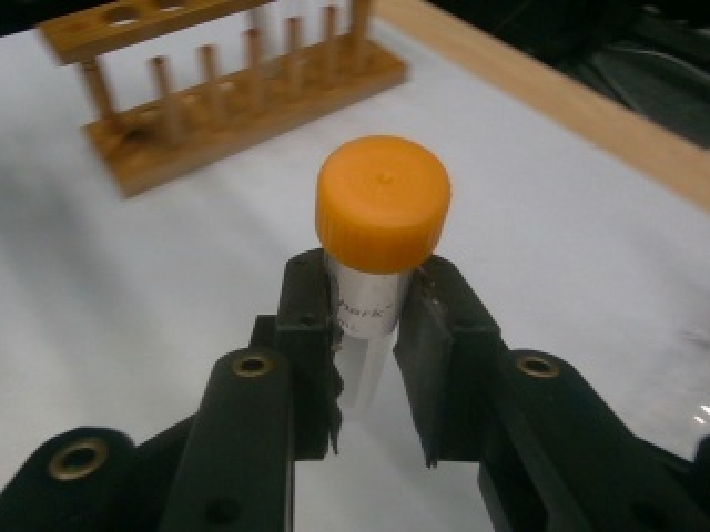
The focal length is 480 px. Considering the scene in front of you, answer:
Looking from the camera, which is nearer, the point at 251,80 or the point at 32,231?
the point at 32,231

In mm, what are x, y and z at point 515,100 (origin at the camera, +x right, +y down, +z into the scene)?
(126, -130, 389)

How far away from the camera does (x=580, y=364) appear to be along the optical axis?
0.825 feet

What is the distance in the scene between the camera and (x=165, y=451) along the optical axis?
0.062 meters

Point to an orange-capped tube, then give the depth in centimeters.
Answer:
(378, 240), 6.0 centimeters

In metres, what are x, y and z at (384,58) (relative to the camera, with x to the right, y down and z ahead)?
(0.023, -0.165, 0.384)

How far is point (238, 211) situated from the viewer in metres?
0.295

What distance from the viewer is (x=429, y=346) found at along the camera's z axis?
8.1 centimetres

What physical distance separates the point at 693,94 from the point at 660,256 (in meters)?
1.633

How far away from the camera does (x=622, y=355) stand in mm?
257

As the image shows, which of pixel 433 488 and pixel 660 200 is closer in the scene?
pixel 433 488

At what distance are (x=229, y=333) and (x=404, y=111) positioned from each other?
223mm

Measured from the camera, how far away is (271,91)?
0.343 metres

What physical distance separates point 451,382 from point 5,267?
10.91 inches

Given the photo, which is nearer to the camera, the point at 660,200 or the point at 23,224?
the point at 23,224

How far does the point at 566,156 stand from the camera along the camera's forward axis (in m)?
0.353

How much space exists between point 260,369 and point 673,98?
1860 millimetres

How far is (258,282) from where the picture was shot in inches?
10.42
